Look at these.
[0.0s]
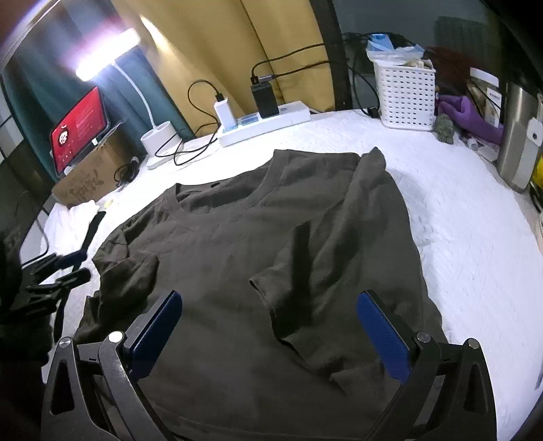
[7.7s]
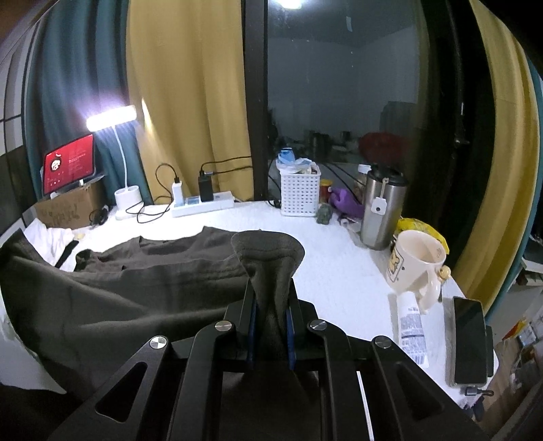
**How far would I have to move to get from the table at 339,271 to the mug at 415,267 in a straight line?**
approx 14 cm

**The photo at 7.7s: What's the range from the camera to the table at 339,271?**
35 cm or so.

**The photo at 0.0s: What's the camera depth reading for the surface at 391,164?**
The camera is 22 cm from the surface at 391,164.

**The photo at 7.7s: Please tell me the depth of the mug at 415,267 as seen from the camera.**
The camera is 25 cm from the mug at 415,267.

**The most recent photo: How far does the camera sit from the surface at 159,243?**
I'd say 42 cm.

